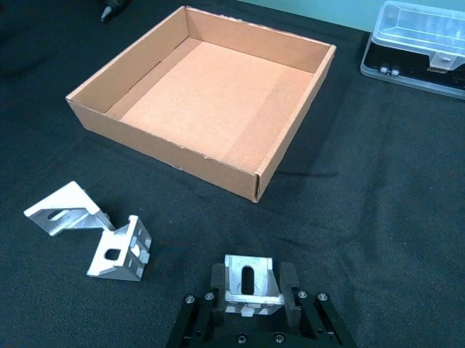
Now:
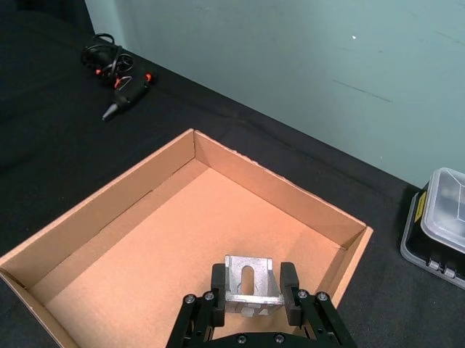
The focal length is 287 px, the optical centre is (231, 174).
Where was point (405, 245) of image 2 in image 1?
[363, 63]
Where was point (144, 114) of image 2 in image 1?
[135, 15]
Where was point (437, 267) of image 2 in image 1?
[385, 70]
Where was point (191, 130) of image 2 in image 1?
[182, 7]
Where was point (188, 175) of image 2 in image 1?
[187, 48]
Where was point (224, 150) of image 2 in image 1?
[213, 17]
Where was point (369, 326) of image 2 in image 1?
[340, 113]
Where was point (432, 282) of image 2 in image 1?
[384, 87]
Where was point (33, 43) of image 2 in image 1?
out of view
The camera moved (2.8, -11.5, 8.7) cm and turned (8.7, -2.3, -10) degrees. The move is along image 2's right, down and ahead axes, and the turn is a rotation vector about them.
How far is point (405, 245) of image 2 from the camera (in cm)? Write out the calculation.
Match in image 1: (363, 63)
Lens distortion: small
With the camera's turn undone = (363, 63) rotated by (-8.7, 2.3, 10) degrees = (385, 133)
Shift in y = 133 - 245 = -112 px
Pixels from centre = 133 - 174 = -41 px
Depth = (focal length * move down - pixels from centre * move ahead) / shift = (287 * (-11.5) - (-41) * 8.7) / (-112) = (-3300.5 - (-356.7)) / (-112) = -2943.8 / (-112) = 26.3 cm
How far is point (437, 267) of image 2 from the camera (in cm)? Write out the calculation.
Match in image 1: (385, 70)
Lens distortion: small
With the camera's turn undone = (385, 70) rotated by (-8.7, 2.3, 10) degrees = (406, 143)
Shift in y = 143 - 267 = -124 px
Pixels from centre = 143 - 174 = -31 px
Depth = (focal length * move down - pixels from centre * move ahead) / shift = (287 * (-11.5) - (-31) * 8.7) / (-124) = (-3300.5 - (-269.7)) / (-124) = -3030.8 / (-124) = 24.4 cm
